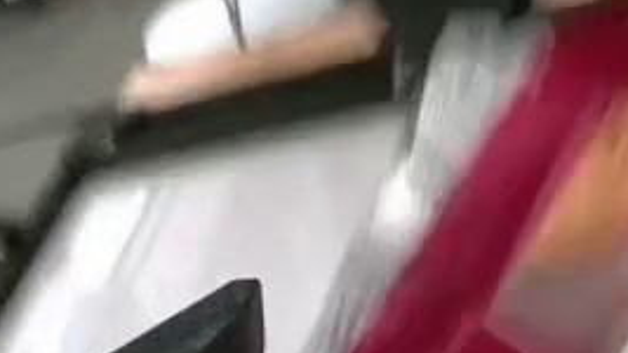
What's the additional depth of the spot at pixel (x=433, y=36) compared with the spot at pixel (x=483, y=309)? The depth gap between the spot at pixel (x=483, y=309) and the farther spot at pixel (x=433, y=36) is 3.6 cm.
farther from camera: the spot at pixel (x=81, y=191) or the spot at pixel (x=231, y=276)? Looking at the spot at pixel (x=81, y=191) and the spot at pixel (x=231, y=276), the one further back is the spot at pixel (x=81, y=191).
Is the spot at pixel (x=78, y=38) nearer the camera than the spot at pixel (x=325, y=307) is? No
